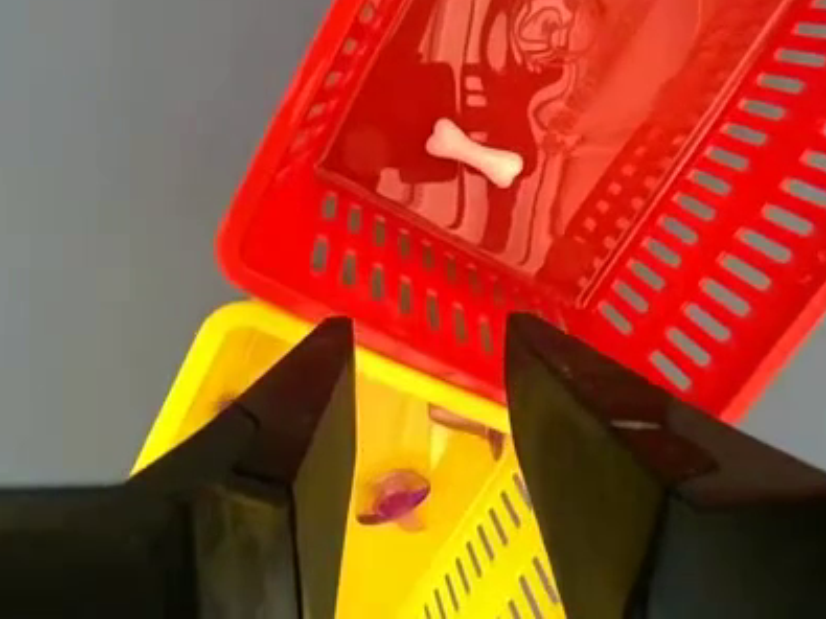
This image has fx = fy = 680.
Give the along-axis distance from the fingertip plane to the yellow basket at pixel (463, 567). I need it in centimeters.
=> 6.2 centimeters
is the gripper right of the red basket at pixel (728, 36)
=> No
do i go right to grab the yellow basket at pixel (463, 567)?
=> Yes
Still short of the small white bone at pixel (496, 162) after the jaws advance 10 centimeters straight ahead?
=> No
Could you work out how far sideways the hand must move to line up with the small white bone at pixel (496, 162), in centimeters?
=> Right by 2.4 centimeters
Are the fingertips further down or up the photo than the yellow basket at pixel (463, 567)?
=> Up
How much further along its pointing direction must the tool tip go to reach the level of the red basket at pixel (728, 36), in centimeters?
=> 8.2 centimeters
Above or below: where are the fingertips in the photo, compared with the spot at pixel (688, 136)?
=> Below
